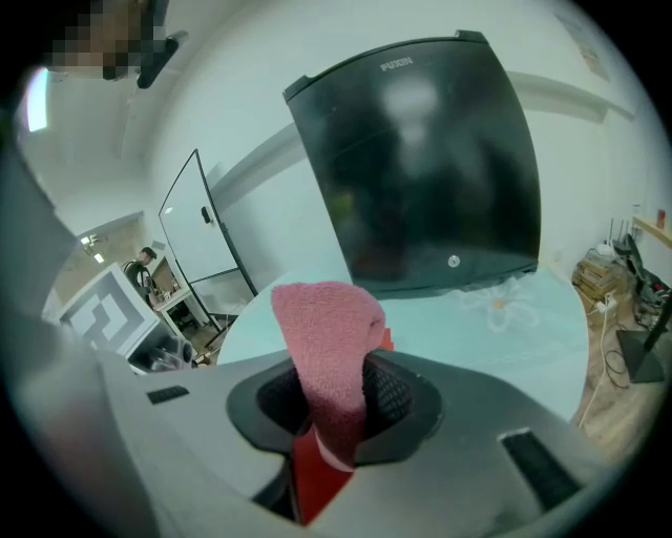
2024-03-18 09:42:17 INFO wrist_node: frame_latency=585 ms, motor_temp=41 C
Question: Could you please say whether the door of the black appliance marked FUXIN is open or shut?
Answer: It is shut.

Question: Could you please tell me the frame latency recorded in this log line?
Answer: 585 ms

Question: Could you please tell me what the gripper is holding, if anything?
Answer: The gripper is holding a piece of pink cloth.

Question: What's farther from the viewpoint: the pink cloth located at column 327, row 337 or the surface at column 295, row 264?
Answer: The surface at column 295, row 264.

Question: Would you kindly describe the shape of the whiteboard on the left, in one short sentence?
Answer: The whiteboard is rectangular.

